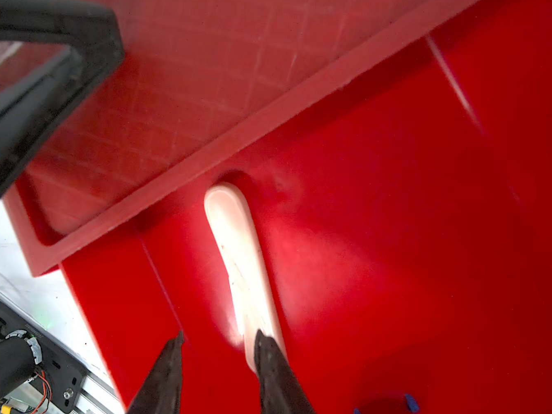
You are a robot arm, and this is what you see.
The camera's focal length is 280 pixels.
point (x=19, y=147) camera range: 6.8 centimetres
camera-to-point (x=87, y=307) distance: 10.3 centimetres
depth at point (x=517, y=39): 10.8 centimetres
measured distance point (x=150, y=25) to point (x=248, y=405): 17.7 centimetres
